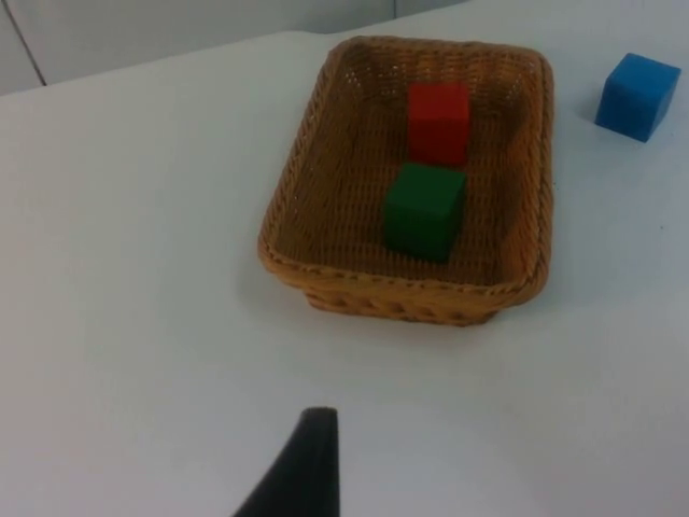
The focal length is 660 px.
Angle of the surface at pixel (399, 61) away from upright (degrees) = 16
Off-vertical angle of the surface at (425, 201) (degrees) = 88
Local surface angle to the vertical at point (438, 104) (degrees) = 89
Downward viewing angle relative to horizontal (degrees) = 49
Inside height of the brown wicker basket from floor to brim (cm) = 5.6
